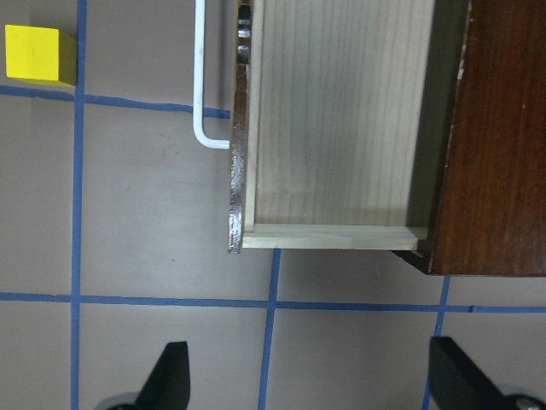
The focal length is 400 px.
From where this photo was taken, how far away is the spot at [69, 286] in m?
0.486
Hey, which is nearer the camera, the spot at [267, 268] or the spot at [532, 127]?
spot at [532, 127]
Estimate how far from the lens the spot at [68, 386] is. Report lengths in m.
0.506
Estimate depth: the spot at [119, 389]. Report lengths in m.
0.516
is the spot at [144, 391] more distant from the lens than the spot at [147, 171]
Write 1 for yes and 0 for no.
0
What distance separates the spot at [119, 389] from the spot at [267, 268] in m?
0.250
Give me the direct distance from the spot at [68, 386] to the spot at [147, 171]. Report lengths in m.
0.297
What's the spatial distance between the spot at [69, 286] and the spot at [144, 391] in m?
0.433
